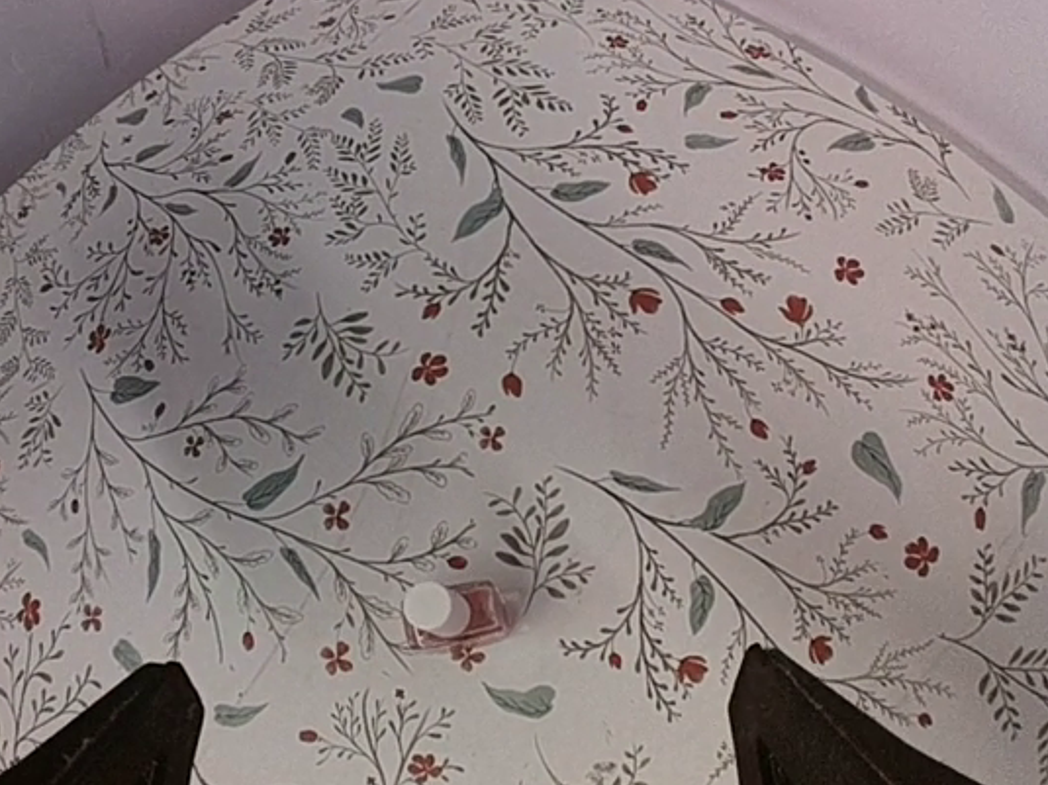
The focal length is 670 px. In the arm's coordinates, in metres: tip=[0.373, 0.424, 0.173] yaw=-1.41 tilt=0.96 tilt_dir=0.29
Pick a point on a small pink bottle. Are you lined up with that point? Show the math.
Small pink bottle: at (445, 615)
Spot straight below the gripper: (537, 699)
Gap right in the picture ≈ -0.022 m
Gap up in the picture ≈ 0.027 m
Picture right, in the arm's axes = (cos(yaw), sin(yaw)) = (cos(-1.41), sin(-1.41)) = (0.160, -0.987)
Picture up, in the arm's axes = (-sin(yaw), cos(yaw)) = (0.987, 0.160)
Move = gap right × picture right + gap up × picture up = -0.022 × (0.160, -0.987) + 0.027 × (0.987, 0.160) = (0.023, 0.026) m
Goal = tip + move = (0.373, 0.424) + (0.023, 0.026) = (0.396, 0.450) m
Distance to move = √(0.023² + 0.026²) = 0.035 m
Lined up (within 0.02 m)? 0.035 ≥ 0.02, so no
